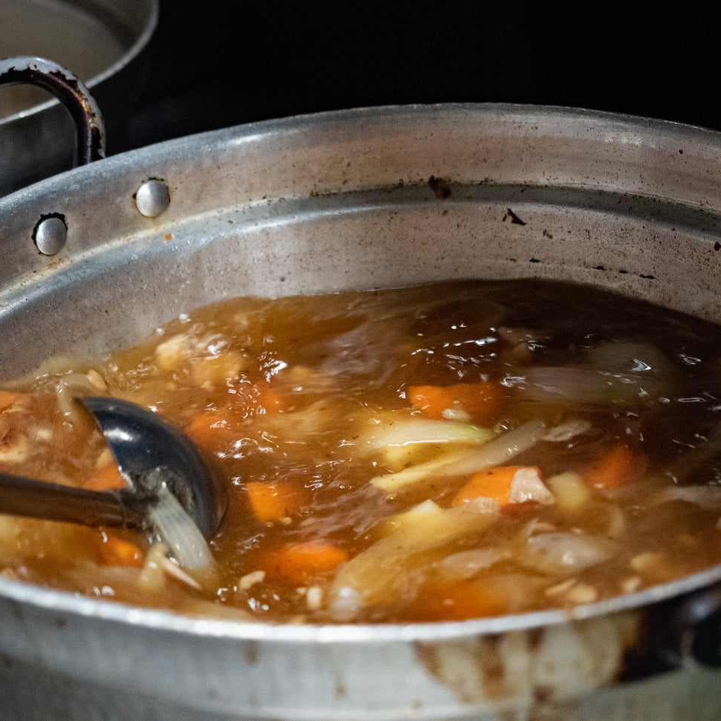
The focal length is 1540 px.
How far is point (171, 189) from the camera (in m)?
0.78
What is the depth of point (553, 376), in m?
0.73
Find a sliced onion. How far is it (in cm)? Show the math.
Pixel: (402, 558)
Edge pixels: (329, 607), (491, 499)
Span in pixels = sqrt((491 - 329)^2 + (607 - 499)^2) = 195 px
Real span ≈ 7.7 cm
Distance = focal length * real span / span in pixels = 1540 * 7.7 / 195 = 60.8 cm
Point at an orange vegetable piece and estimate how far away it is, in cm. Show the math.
Pixel: (457, 400)
Edge pixels: (408, 400), (502, 400)
Span in pixels = 502 - 408 = 94 px
Real span ≈ 4.4 cm
Distance = focal length * real span / span in pixels = 1540 * 4.4 / 94 = 72.1 cm
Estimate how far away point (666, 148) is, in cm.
75.3
